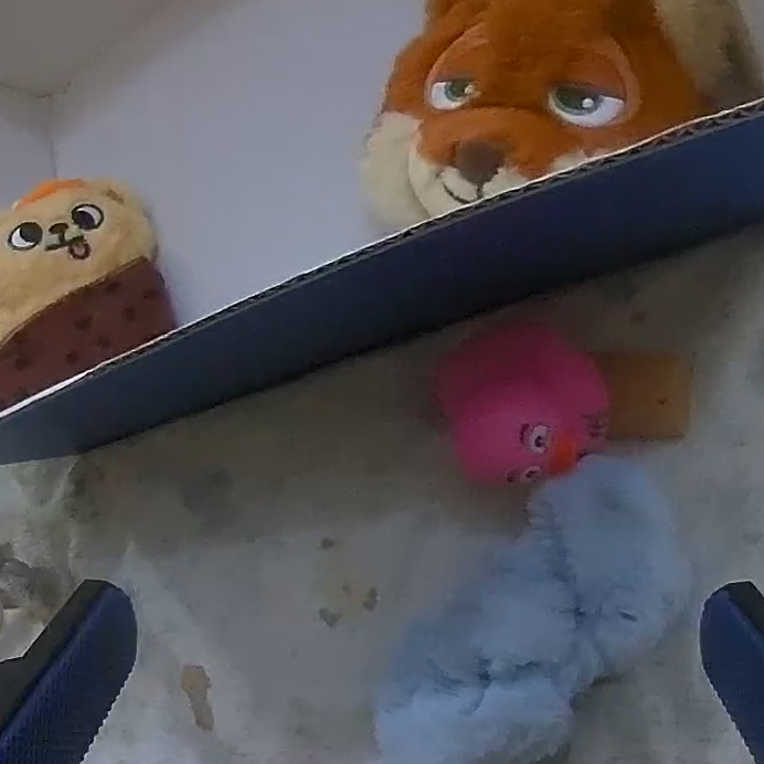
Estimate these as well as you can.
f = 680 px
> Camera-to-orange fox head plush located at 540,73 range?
Seen from the camera, the orange fox head plush located at 540,73 lies at a depth of 16.5 centimeters.
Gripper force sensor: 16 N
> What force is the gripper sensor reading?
16 N
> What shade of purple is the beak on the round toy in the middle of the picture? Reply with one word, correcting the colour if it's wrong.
Orange
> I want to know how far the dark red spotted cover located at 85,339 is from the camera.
The dark red spotted cover located at 85,339 lies at roughly 25.0 centimeters from the camera.
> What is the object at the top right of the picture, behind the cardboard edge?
An orange fox plush toy
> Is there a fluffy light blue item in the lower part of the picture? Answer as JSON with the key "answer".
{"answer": "yes"}
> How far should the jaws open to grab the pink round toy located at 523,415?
Width-wise, the pink round toy located at 523,415 comes in at 4.3 centimeters.
